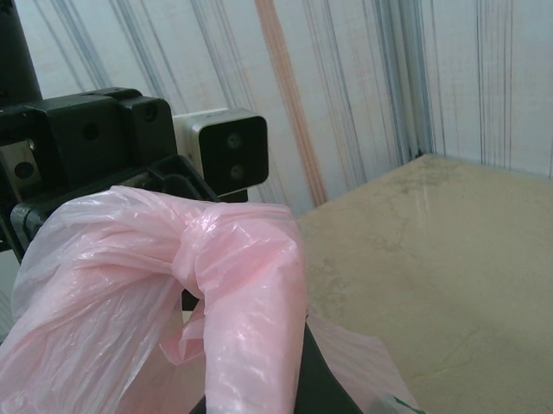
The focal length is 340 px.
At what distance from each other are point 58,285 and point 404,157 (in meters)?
0.792

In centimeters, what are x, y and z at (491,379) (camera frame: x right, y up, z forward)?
(18.3, -14.7, 28.5)

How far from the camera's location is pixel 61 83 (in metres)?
0.514

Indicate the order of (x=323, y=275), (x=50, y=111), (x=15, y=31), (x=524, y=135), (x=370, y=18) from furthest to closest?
(x=370, y=18)
(x=524, y=135)
(x=323, y=275)
(x=15, y=31)
(x=50, y=111)

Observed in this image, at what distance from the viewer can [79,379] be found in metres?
0.085

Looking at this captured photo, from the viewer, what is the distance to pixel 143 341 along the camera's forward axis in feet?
0.300

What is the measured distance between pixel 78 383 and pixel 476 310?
37.2 centimetres

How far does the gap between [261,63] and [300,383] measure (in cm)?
62.0

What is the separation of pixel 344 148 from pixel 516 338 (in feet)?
1.594

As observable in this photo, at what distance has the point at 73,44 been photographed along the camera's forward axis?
0.506m

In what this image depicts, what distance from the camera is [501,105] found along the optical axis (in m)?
0.564

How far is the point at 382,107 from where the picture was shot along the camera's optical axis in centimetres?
72.6

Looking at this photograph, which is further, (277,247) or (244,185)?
(244,185)

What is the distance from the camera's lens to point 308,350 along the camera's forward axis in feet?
0.232

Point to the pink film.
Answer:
(234, 284)

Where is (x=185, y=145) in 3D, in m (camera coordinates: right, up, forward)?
(-0.047, 0.032, 0.180)

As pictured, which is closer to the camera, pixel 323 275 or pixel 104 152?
pixel 104 152

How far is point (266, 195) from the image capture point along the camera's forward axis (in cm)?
69.3
